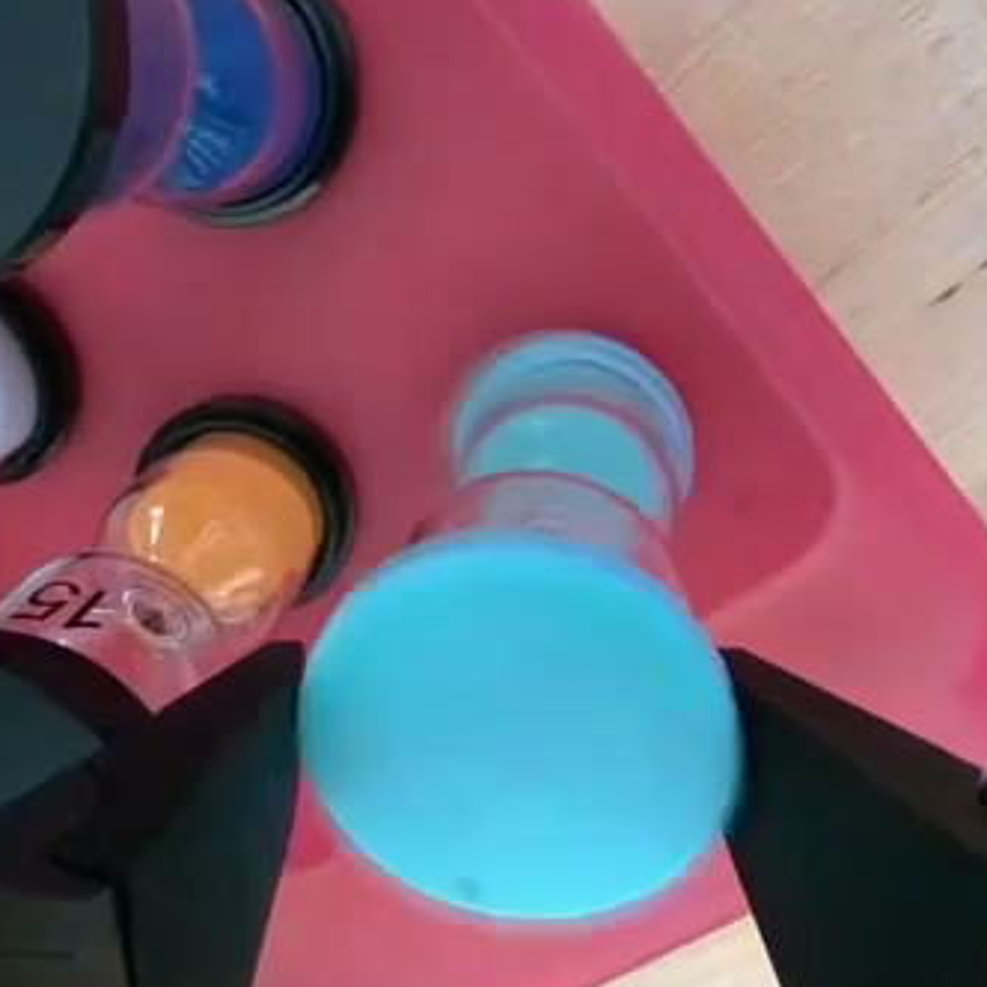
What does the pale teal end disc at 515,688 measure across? 1.6 inches
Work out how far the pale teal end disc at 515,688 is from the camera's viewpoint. 3.5 inches
